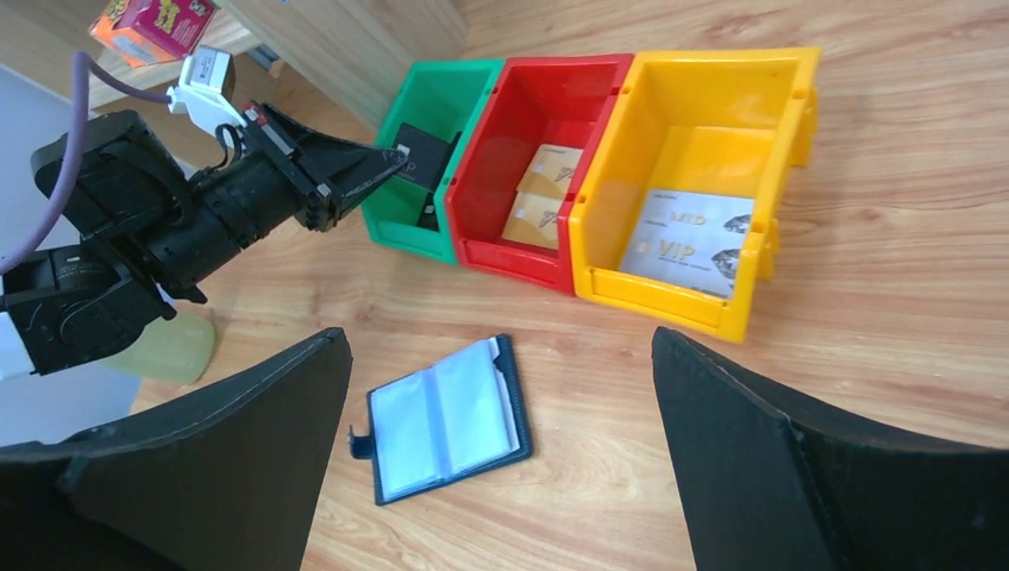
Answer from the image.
the card holder depth value: 42.6 centimetres
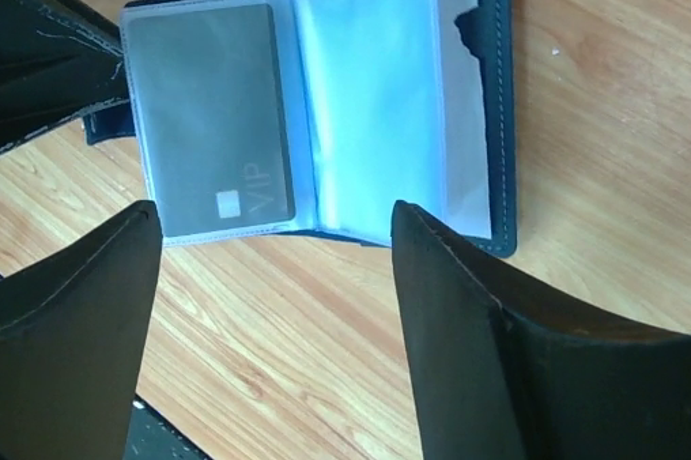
the silver-grey credit card depth value: 21.8 centimetres
